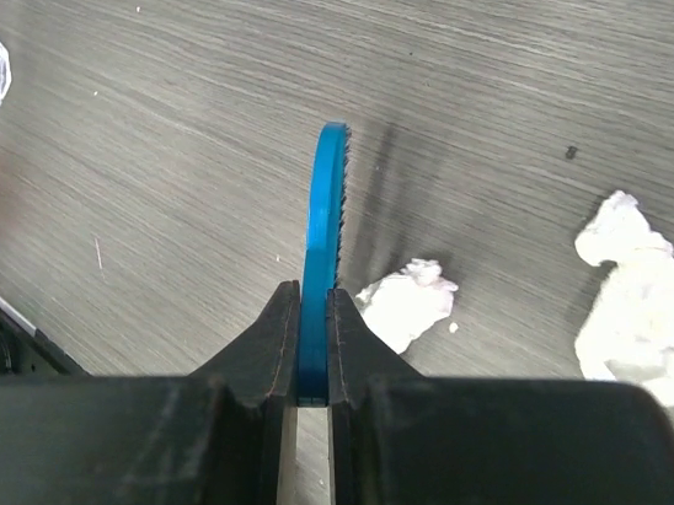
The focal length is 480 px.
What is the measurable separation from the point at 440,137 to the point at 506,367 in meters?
0.123

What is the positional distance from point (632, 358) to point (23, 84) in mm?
476

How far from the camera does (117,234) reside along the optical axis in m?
0.363

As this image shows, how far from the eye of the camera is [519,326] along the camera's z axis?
0.798 feet

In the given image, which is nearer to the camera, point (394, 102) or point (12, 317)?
point (394, 102)

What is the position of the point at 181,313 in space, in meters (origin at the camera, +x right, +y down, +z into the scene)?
(-0.111, 0.044, 0.342)

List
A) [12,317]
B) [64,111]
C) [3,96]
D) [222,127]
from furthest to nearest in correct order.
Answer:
[12,317], [3,96], [64,111], [222,127]

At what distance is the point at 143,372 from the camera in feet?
1.199

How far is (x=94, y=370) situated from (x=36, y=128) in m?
0.210

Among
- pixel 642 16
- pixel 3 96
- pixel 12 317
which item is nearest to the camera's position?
pixel 642 16

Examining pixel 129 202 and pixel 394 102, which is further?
pixel 129 202

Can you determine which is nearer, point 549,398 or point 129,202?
point 549,398

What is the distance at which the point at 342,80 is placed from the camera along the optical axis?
27.0 centimetres

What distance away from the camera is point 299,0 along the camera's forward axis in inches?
10.89

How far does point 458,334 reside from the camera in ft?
0.843

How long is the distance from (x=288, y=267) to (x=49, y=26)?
0.290 m

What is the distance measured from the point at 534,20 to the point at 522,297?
133 millimetres

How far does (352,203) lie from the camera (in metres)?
0.275

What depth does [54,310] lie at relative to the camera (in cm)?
40.7

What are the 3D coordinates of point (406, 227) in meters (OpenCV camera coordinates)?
(0.038, -0.014, 0.263)

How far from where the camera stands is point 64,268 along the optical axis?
1.298 ft

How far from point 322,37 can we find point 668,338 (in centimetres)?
22.7

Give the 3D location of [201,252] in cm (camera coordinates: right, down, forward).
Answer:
(-9.3, 0.0, 32.8)
